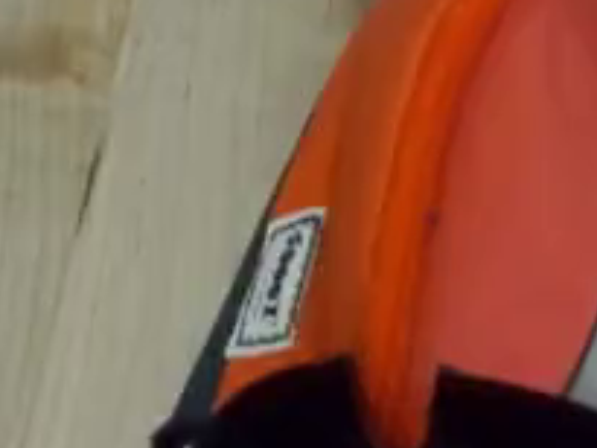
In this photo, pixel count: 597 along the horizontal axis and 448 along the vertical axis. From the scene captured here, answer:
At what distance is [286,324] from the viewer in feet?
0.72

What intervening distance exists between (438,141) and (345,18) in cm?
14.0

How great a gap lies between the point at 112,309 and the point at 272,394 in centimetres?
12.7

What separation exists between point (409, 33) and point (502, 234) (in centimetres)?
4.5

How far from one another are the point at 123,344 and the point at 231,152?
6.8 cm

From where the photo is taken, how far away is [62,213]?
0.961ft

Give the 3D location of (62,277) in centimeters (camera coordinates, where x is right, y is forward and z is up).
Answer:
(-6.4, 28.3, -1.4)

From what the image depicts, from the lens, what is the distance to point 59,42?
32.3 centimetres

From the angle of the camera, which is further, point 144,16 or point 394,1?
point 144,16

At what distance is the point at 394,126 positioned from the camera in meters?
0.21

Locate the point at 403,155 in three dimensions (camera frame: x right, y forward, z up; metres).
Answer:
(0.019, 0.208, 0.013)

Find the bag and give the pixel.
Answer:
[519,144]

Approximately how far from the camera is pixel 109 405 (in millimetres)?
266

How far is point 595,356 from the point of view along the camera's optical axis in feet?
0.96

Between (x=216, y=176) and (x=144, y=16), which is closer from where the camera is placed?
(x=216, y=176)

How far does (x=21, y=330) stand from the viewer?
0.27m

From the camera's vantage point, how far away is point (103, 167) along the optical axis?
11.90 inches
